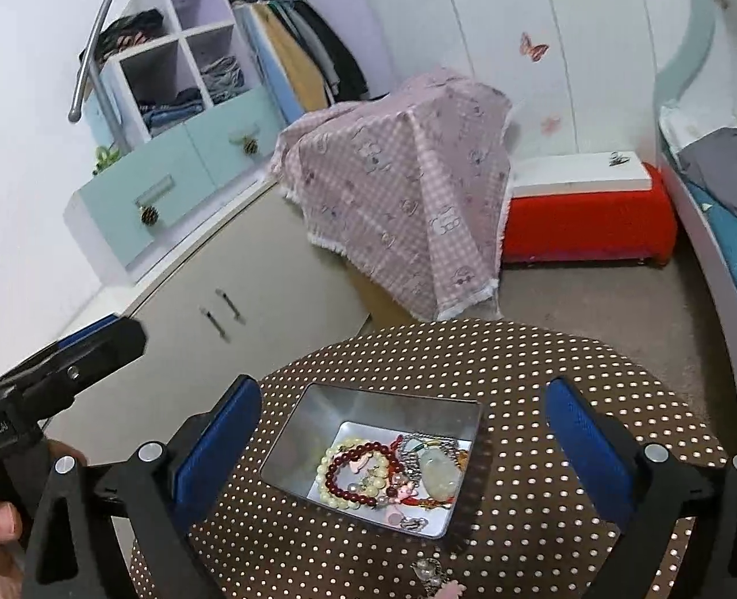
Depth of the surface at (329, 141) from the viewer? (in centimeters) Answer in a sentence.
Relative to the camera, the surface at (329, 141) sits at a depth of 94.4 centimeters.
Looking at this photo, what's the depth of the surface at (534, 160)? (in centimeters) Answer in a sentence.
The camera is separated from the surface at (534, 160) by 132.2 centimeters.
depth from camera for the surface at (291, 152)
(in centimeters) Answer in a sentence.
The estimated depth of the surface at (291, 152) from the camera is 101.7 centimeters.
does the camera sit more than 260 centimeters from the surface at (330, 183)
No
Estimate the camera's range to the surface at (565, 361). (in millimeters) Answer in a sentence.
The surface at (565, 361) lies at roughly 271 millimeters from the camera.
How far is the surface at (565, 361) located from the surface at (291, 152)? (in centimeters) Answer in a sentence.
Measured in 3D, the distance from the surface at (565, 361) to the surface at (291, 152) is 99.3 centimeters.
